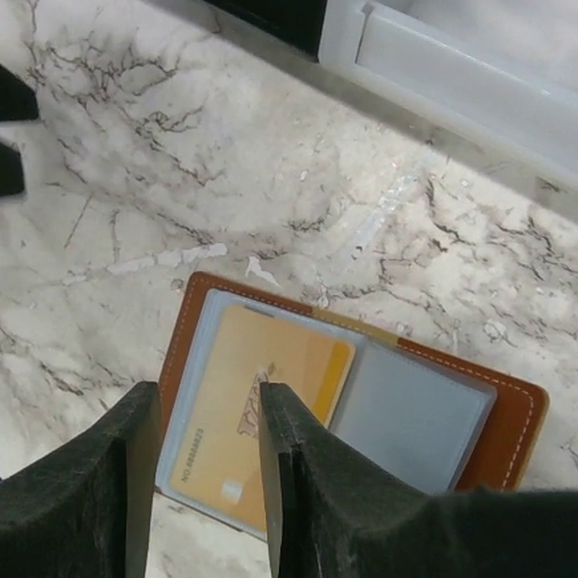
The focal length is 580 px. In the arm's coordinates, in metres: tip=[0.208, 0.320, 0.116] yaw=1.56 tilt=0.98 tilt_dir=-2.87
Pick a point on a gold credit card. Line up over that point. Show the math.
Gold credit card: at (269, 348)
Where the gripper would land: (310, 376)
Gap right in the picture ≈ -0.013 m
Gap up in the picture ≈ 0.012 m
Picture right, in the arm's axes = (cos(yaw), sin(yaw)) = (cos(1.56), sin(1.56)) = (0.011, 1.000)
Picture up, in the arm's axes = (-sin(yaw), cos(yaw)) = (-1.000, 0.011)
Move = gap right · picture right + gap up · picture up = -0.013 · (0.011, 1.000) + 0.012 · (-1.000, 0.011) = (-0.012, -0.013) m
Goal = tip + move = (0.208, 0.320) + (-0.012, -0.013) = (0.196, 0.307) m
Length of the move = √((-0.012)² + (-0.013)²) = 0.018 m
Lined up already (within 0.02 m)? 0.018 < 0.02, so yes
